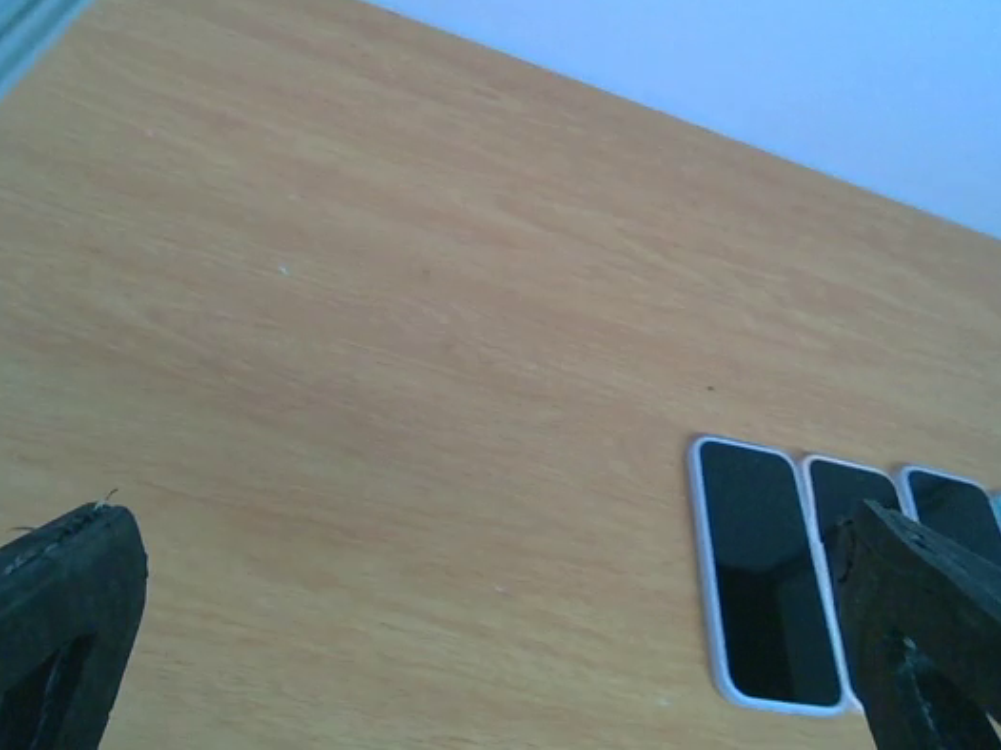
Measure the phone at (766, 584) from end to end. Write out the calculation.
Real size: about 14.9 cm
Edges: (748, 444), (783, 710)
Size in pixels = sqrt((783 - 748)^2 + (710 - 444)^2) = 268 px
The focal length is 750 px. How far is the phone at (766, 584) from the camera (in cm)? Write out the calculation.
Depth = focal length * real size / size in pixels = 750 * 14.9 / 268 = 41.7 cm
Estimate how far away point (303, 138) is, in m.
0.522
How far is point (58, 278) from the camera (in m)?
0.399
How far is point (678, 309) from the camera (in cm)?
53.6
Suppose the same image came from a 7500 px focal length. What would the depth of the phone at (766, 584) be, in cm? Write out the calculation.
Depth = focal length * real size / size in pixels = 7500 * 14.9 / 268 = 417.0 cm
